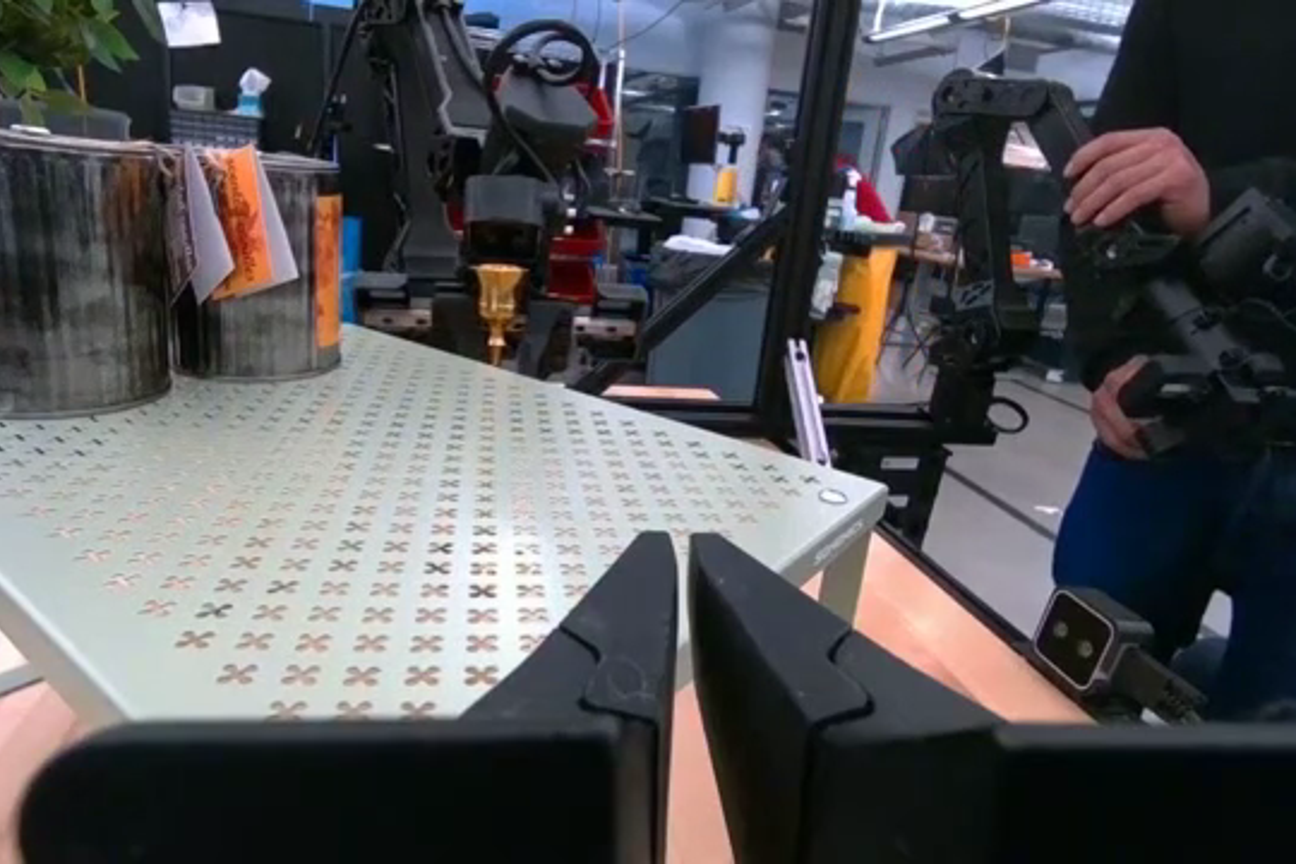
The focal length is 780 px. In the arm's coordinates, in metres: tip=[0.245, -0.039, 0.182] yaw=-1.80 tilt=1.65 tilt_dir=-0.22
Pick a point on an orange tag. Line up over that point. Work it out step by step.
Orange tag: pixel (241, 214)
Spot straight below the gripper: (648, 828)
Offset right in the picture ≈ -0.157 m
Offset up in the picture ≈ 0.203 m
Picture right, in the arm's axes = (cos(yaw), sin(yaw)) = (cos(-1.80), sin(-1.80)) = (-0.227, -0.974)
Picture up, in the arm's axes = (-sin(yaw), cos(yaw)) = (0.974, -0.227)
Move = offset right * picture right + offset up * picture up = -0.157 * (-0.227, -0.974) + 0.203 * (0.974, -0.227) = (0.233, 0.107) m
Goal = tip + move = (0.245, -0.039) + (0.233, 0.107) = (0.478, 0.068) m
Length of the move = sqrt(0.233^2 + 0.107^2) = 0.256 m
Lined up already (within 0.02 m)? 0.256 >= 0.02, so no
